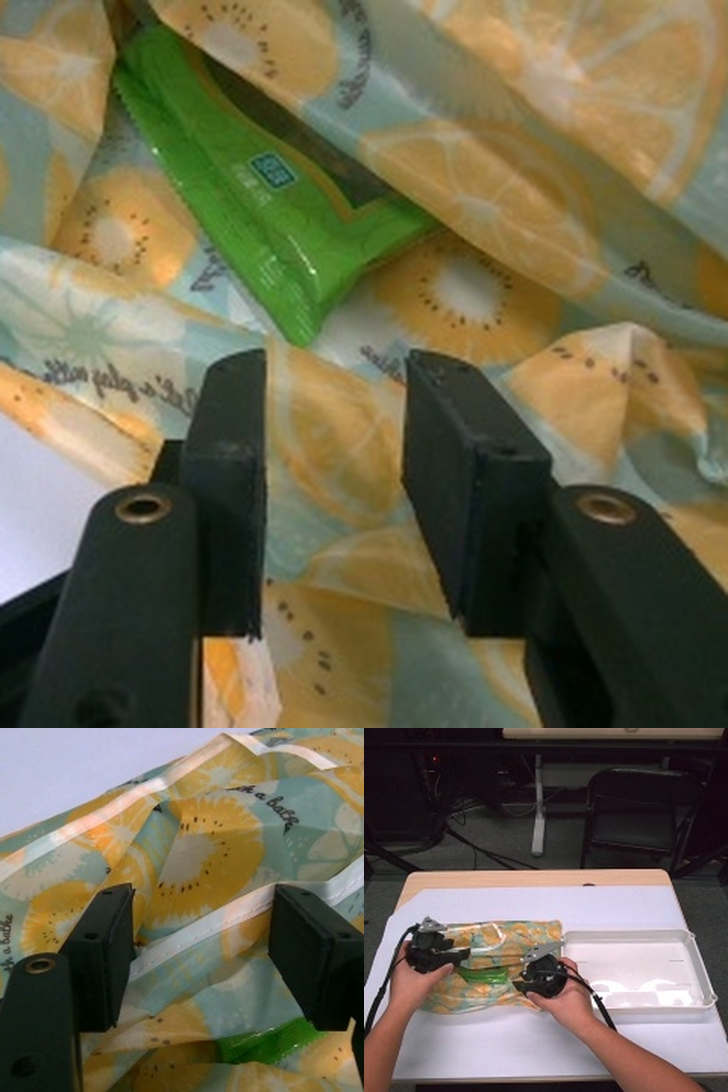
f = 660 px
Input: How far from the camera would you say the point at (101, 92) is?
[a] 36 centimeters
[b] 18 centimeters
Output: b
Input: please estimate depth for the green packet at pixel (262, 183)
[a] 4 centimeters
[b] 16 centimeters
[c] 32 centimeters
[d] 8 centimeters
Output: b
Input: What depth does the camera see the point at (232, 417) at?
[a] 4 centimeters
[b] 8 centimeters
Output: b
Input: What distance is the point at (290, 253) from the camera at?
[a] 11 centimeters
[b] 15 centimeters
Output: b
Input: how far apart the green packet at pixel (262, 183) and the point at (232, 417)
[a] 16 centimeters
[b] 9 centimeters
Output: b
